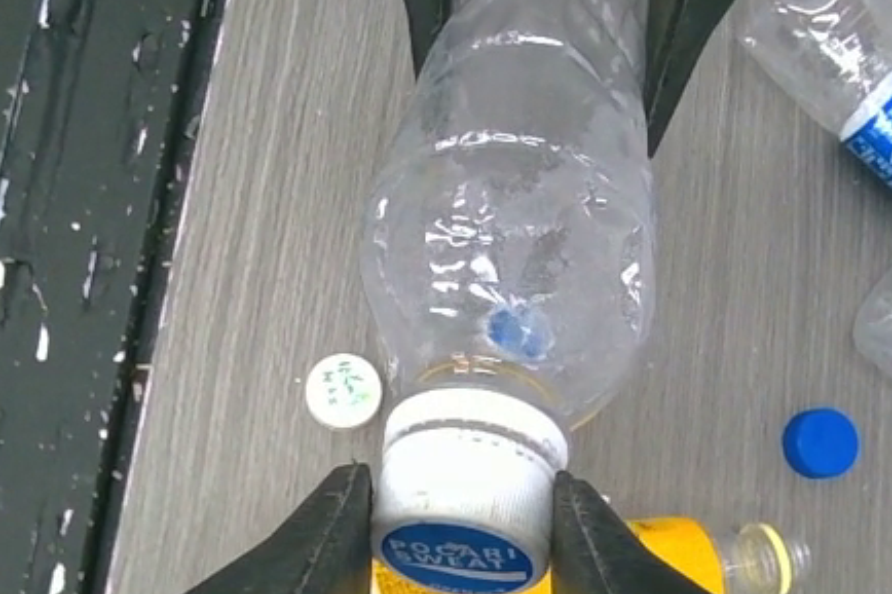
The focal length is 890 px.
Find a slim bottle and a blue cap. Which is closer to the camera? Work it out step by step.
Slim bottle: pixel (508, 266), depth ≈ 15.3 cm
Blue cap: pixel (823, 447), depth ≈ 37.9 cm
Compare the depths: 15.3 < 37.9
Closer to the camera: slim bottle
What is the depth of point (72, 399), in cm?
34.6
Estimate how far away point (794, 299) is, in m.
0.40
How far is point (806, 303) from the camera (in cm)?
39.9
